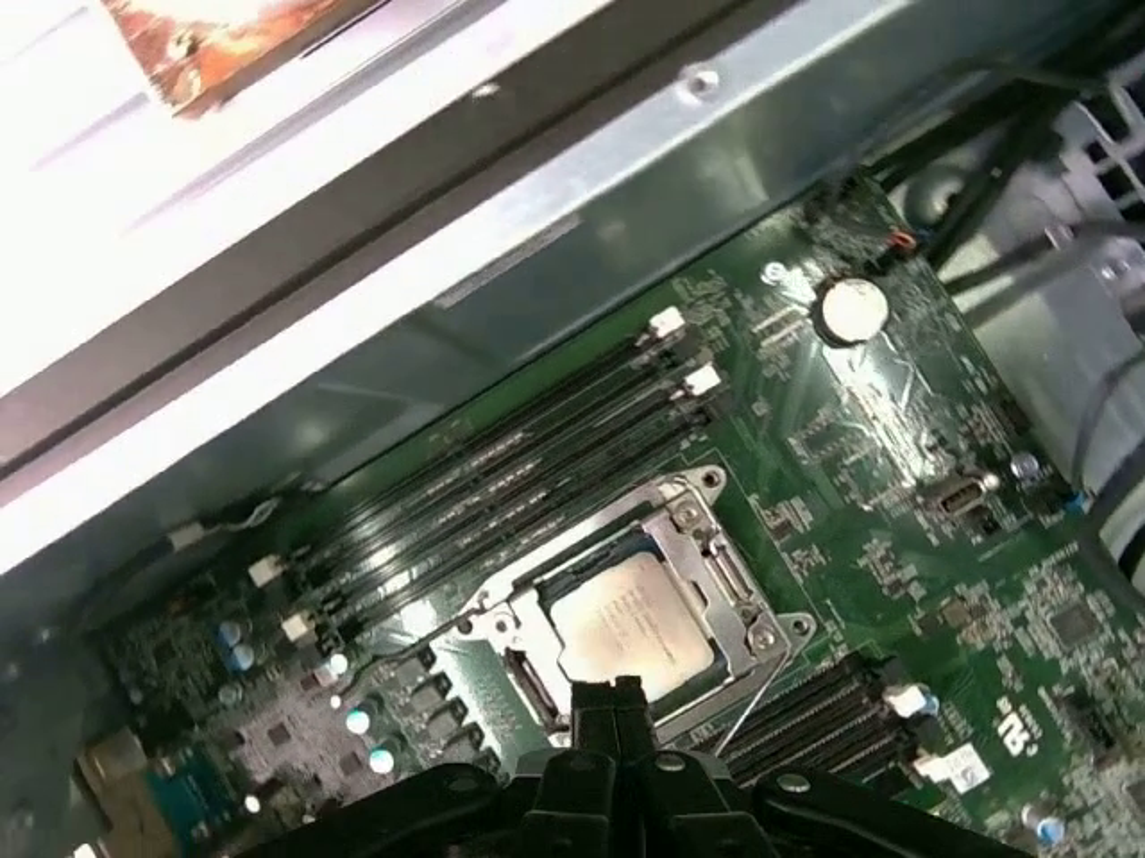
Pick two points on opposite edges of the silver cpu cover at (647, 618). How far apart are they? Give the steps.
Actual size ≈ 8.3 cm
Endpoints: (521, 694), (742, 563)
Apparent size = √((742 - 521)² + (694 - 563)²) = 257 px
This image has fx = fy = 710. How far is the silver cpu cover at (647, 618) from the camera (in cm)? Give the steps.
Distance = focal length × actual size / apparent size = 710 × 8.3 / 257 = 22.9 cm
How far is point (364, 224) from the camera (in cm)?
8.4
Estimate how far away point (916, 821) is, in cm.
9.7
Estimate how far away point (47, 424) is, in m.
0.086
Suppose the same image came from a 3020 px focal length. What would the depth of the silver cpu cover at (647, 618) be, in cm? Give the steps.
Distance = focal length × actual size / apparent size = 3020 × 8.3 / 257 = 97.5 cm
